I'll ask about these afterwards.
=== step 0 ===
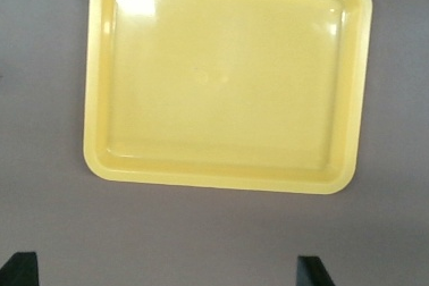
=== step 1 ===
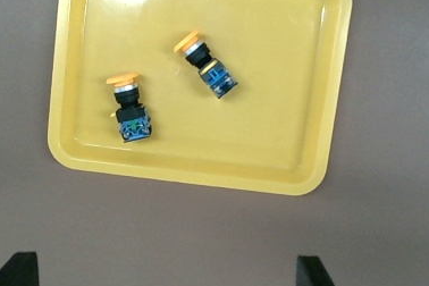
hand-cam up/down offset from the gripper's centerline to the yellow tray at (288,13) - 13 cm up
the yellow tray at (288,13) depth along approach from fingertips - 38 cm
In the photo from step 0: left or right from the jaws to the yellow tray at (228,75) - right
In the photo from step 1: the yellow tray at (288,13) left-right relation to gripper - right
